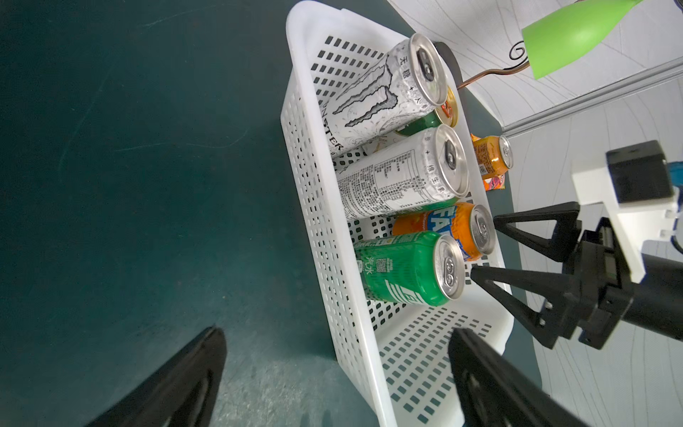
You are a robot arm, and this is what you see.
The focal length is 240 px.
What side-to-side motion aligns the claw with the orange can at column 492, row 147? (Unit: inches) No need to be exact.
right by 10
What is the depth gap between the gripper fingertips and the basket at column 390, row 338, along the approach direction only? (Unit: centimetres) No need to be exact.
13
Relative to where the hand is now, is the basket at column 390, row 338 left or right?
right
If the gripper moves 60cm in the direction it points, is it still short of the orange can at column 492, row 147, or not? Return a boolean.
false
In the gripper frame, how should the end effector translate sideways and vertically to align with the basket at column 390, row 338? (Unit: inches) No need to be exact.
right by 2 and down by 7
